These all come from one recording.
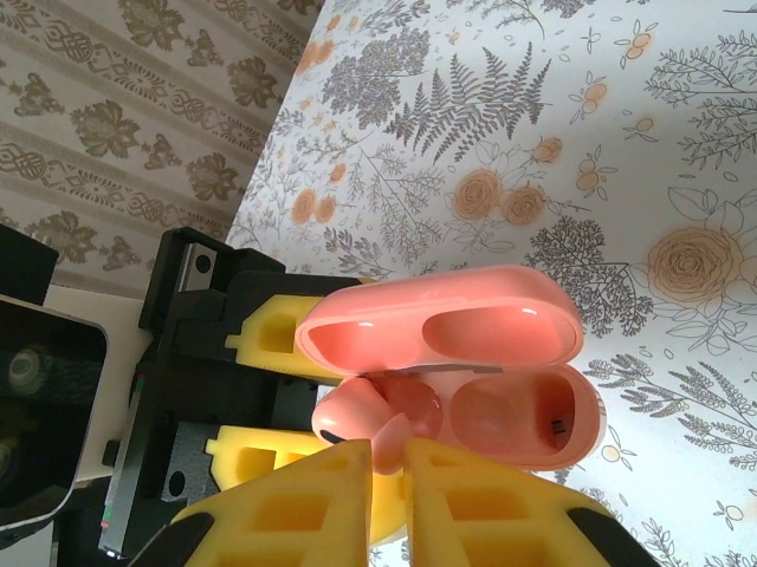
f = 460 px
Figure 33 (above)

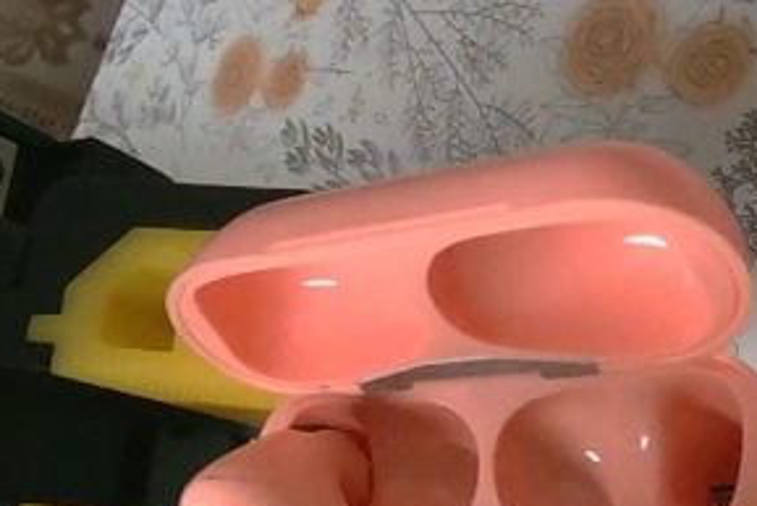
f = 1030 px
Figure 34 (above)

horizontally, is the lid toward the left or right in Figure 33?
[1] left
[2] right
2
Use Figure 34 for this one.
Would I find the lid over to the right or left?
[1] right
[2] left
1
